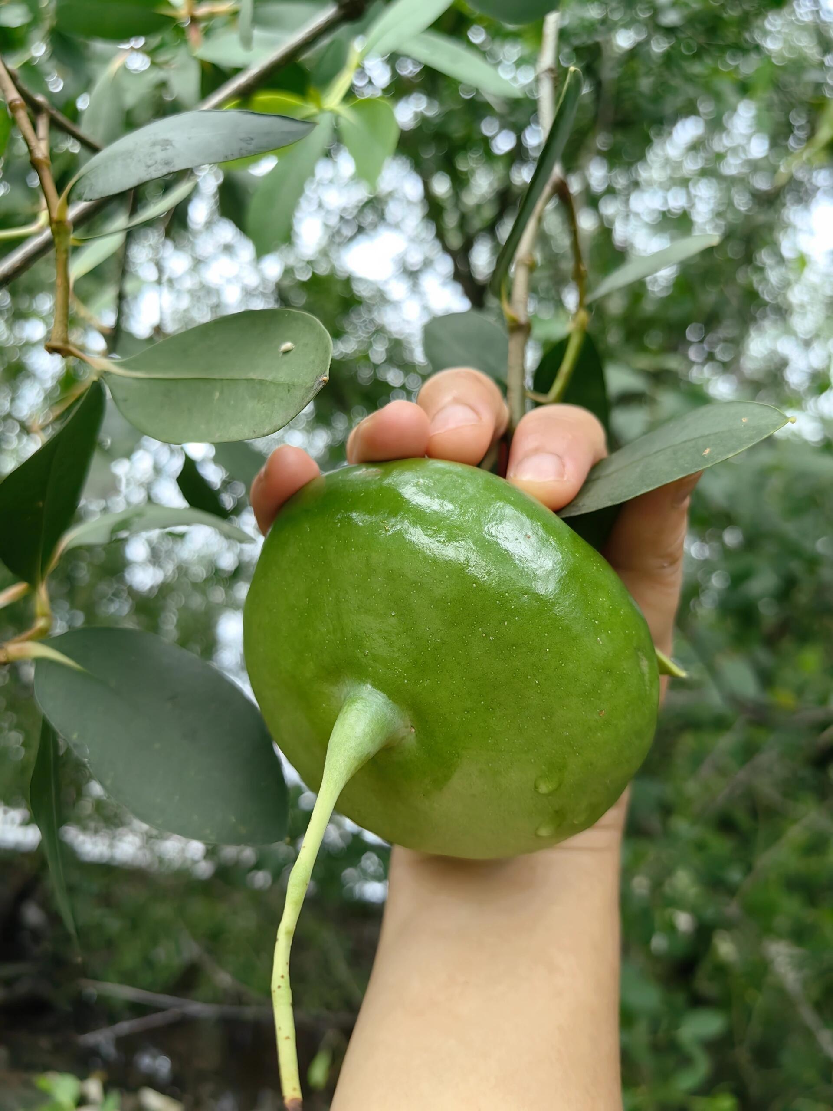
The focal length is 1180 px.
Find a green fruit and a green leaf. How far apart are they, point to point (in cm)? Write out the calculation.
Green fruit: pixel (451, 655), depth ≈ 24.2 cm
Green leaf: pixel (165, 736), depth ≈ 27.7 cm
Gap across the image ≈ 6.9 cm
Depth gap = 27.7 - 24.2 = 3.5 cm
Straight-line distance = sqrt(gap across the image^2 + depth gap^2) = sqrt(6.9^2 + 3.5^2) = 7.7 cm
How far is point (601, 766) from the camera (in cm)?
24.9
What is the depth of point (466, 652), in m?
0.241
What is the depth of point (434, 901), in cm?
36.3
